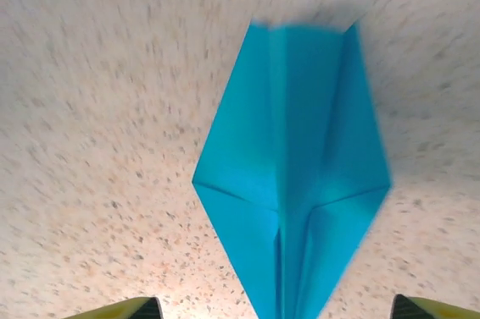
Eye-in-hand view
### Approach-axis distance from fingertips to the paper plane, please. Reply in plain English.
Moving straight along its axis, the tool tip reaches the level of the paper plane after 0.092 meters.

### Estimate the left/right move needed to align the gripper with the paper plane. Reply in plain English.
The horizontal offset in the image from the tool tip to the paper plane is 0.009 meters to the right.

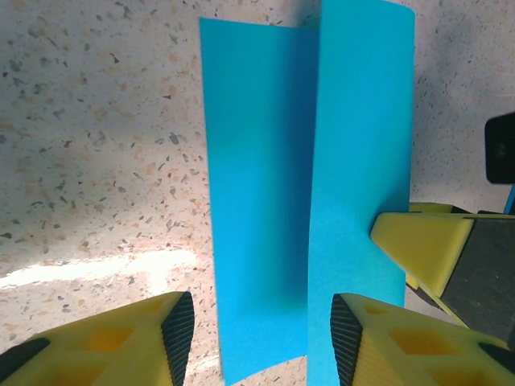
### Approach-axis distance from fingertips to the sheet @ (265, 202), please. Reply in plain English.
Moving straight along its axis, the tool tip reaches the level of the sheet @ (265, 202) after 0.070 meters.

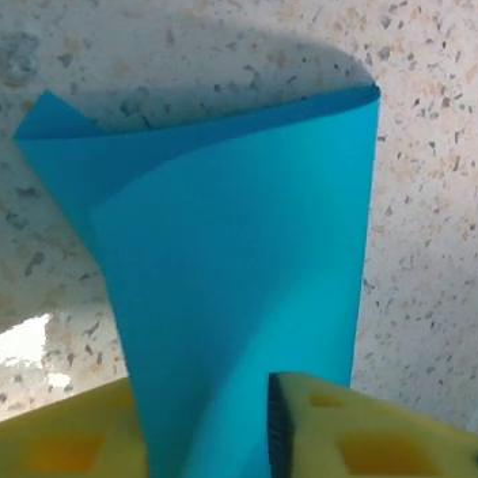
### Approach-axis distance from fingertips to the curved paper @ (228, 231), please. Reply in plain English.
Moving straight along its axis, the tool tip reaches the level of the curved paper @ (228, 231) after 0.025 meters.

